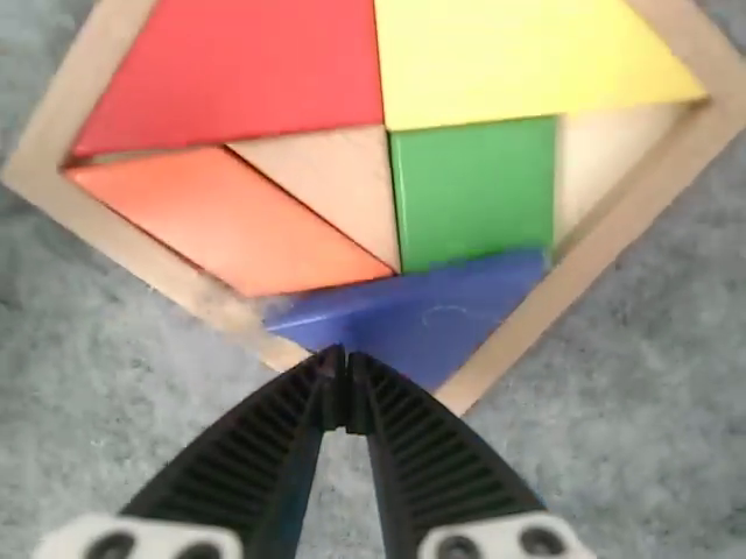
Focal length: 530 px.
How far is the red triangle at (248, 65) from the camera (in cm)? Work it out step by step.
Actual span ≈ 5.6 cm
Edges: (112, 79), (377, 53)
Span in the image = √((377 − 112)² + (79 − 53)²) = 266 px
Depth = focal length × actual span ÷ span in the image = 530 × 5.6 ÷ 266 = 11.2 cm
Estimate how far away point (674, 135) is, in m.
0.12
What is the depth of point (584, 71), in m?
0.11
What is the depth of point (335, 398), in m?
0.12
